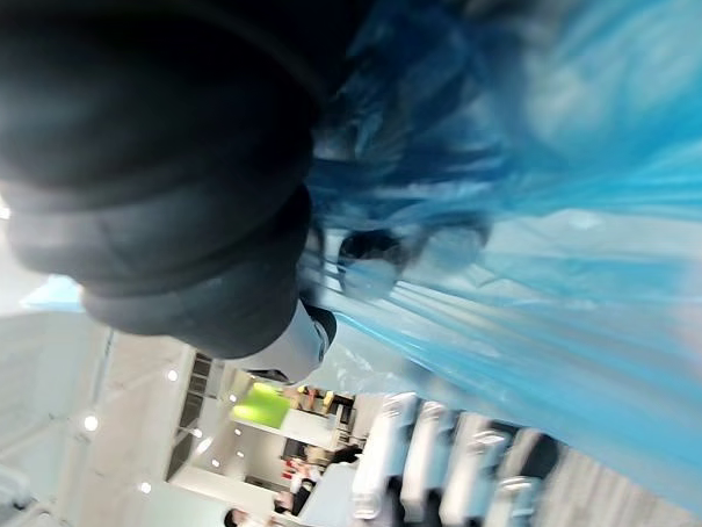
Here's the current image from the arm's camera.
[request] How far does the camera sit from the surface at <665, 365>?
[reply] Roughly 10.1 cm.
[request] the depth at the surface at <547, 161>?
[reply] 8.5 cm or so.
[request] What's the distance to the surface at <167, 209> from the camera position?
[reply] 4.3 cm, roughly.
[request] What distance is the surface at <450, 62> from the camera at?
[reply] 7.6 cm or so.
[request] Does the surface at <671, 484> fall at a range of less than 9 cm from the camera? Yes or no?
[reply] no
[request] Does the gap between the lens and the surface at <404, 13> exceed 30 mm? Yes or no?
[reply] yes
